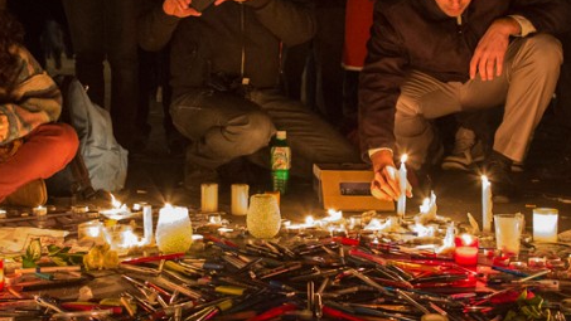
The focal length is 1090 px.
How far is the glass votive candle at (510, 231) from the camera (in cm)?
495.7
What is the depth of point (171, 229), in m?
5.016
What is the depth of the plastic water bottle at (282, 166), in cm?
644.7
